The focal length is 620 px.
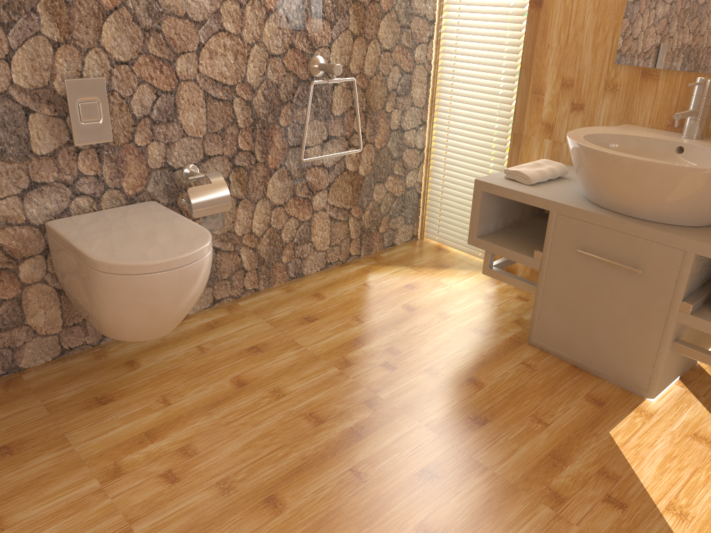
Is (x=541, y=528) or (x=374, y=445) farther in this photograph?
(x=374, y=445)

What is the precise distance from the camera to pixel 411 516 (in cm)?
155

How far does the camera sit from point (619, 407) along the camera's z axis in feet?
6.56

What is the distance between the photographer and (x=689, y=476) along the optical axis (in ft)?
5.63

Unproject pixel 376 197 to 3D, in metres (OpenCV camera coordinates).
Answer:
(0.10, -0.33, 2.94)

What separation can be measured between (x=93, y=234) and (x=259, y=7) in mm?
1004

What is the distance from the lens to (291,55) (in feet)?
7.72

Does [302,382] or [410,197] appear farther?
[410,197]

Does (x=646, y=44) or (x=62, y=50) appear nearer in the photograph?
(x=62, y=50)

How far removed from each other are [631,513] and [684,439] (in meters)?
0.41

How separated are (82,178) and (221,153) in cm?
51

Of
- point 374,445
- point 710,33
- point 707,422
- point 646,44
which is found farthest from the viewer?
point 646,44

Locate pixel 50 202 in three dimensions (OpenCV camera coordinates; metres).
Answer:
(-0.95, -0.20, 1.93)

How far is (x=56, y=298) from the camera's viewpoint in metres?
2.04

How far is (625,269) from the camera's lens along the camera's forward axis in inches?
78.0

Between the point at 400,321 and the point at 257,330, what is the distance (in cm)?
57

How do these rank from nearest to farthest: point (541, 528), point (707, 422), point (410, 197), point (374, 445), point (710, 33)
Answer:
point (541, 528) → point (374, 445) → point (707, 422) → point (710, 33) → point (410, 197)

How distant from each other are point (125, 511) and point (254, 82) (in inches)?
59.3

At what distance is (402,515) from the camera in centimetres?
155

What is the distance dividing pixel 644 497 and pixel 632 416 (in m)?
0.36

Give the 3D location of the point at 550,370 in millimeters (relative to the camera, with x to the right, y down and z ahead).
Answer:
(690, 368, 2182)

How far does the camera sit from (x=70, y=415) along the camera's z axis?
1866 mm

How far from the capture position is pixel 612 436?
1862 millimetres
